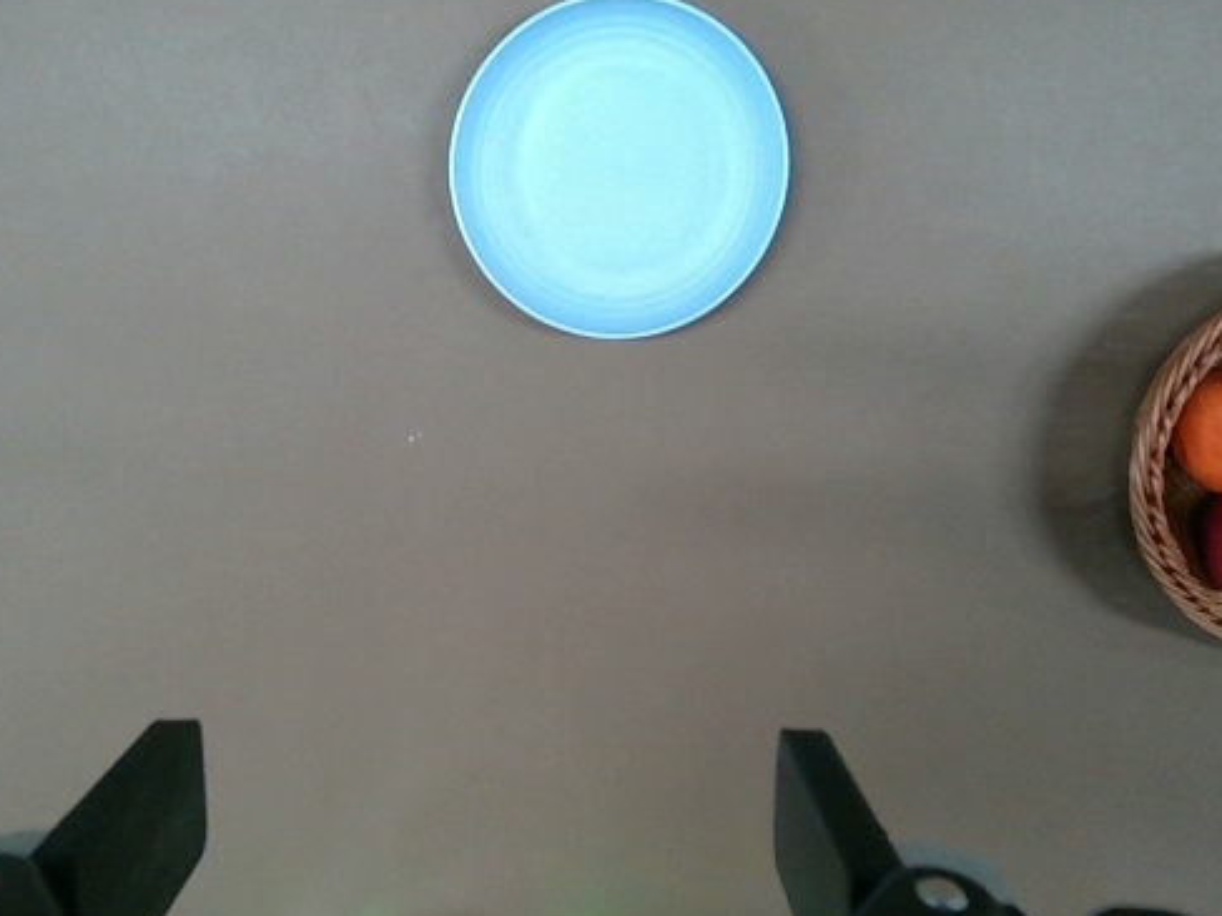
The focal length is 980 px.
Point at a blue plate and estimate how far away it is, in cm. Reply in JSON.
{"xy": [621, 149], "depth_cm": 58.8}
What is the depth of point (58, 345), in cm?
63.6
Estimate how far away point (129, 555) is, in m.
0.67
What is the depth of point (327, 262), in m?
0.62
